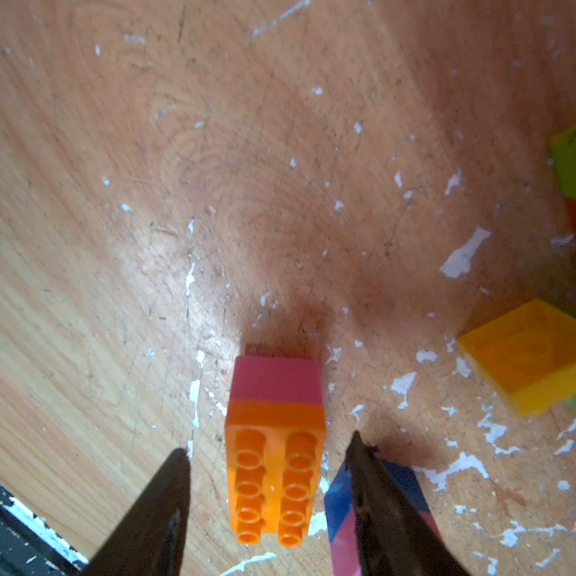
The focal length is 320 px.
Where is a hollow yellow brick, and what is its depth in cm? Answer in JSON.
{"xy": [537, 353], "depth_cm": 10.2}
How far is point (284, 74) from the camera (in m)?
0.099
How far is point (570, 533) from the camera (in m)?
0.156
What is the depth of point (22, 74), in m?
0.101
